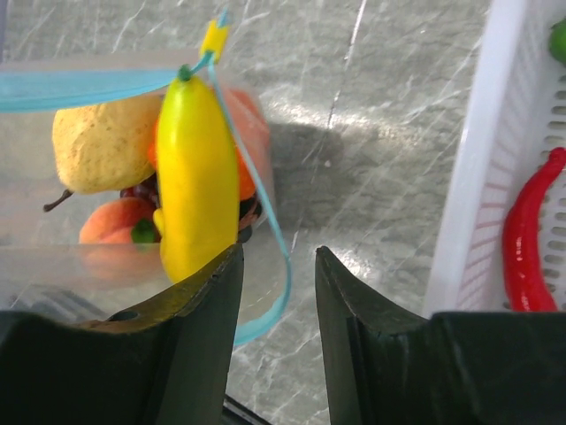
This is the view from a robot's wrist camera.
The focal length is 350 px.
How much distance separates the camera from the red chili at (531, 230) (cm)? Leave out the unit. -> 21
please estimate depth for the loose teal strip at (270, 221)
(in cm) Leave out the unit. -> 30
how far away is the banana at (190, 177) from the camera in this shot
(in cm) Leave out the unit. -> 14
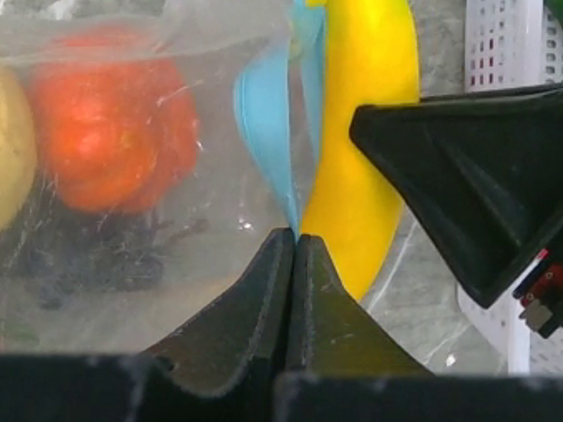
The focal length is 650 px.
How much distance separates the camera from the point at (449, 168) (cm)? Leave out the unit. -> 21
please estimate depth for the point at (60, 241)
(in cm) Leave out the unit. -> 34
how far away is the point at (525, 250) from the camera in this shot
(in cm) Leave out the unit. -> 18
